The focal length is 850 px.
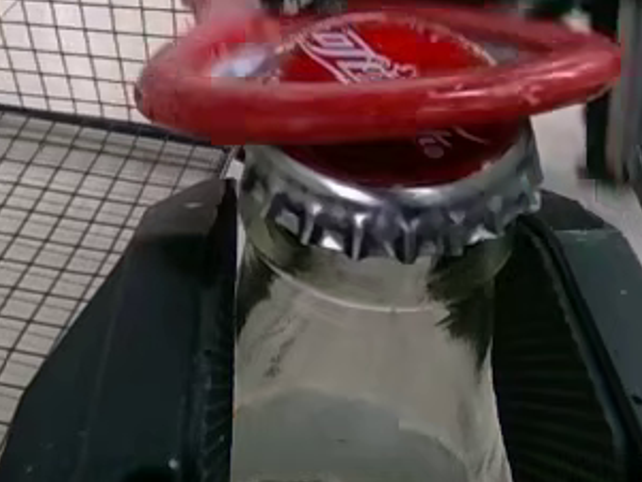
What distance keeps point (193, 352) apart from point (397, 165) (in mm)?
22

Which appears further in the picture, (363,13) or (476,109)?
(363,13)

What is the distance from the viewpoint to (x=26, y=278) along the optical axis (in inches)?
11.26

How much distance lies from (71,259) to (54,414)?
0.241 m

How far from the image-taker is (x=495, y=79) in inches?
2.78

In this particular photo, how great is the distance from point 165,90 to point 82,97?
1.044ft

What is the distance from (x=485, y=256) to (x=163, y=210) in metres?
0.032

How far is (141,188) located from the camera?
1.059 ft

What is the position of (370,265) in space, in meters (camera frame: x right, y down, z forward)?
(0.004, 0.002, 0.074)

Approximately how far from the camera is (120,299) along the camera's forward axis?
2.83 inches

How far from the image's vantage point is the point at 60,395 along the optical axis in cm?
6.4

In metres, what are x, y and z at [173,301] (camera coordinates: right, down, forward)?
(-0.012, 0.005, 0.072)

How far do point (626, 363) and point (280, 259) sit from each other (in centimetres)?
3.1

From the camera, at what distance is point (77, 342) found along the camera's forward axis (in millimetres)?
69

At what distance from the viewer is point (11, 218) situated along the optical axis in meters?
0.308

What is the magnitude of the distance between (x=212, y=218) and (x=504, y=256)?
2.8 centimetres

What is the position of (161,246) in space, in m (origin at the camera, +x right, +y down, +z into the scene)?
(-0.015, 0.000, 0.078)

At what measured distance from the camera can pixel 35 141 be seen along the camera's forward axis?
343mm

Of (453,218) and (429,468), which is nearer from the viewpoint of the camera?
(453,218)

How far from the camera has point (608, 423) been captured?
0.208 ft

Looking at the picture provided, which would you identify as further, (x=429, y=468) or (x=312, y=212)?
(x=429, y=468)
